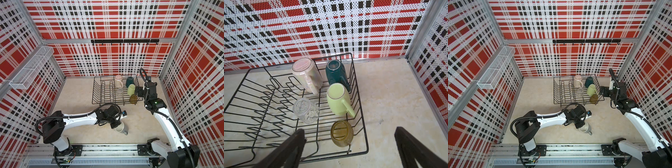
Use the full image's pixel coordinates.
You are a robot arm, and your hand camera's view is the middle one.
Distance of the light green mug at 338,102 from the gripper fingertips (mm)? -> about 194mm
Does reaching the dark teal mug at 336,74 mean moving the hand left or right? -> left
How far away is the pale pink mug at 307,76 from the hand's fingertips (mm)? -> about 298mm
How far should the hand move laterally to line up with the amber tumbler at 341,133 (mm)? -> 22mm left
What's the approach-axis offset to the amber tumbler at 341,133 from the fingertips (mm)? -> about 118mm
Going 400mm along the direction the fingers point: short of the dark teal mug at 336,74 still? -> no
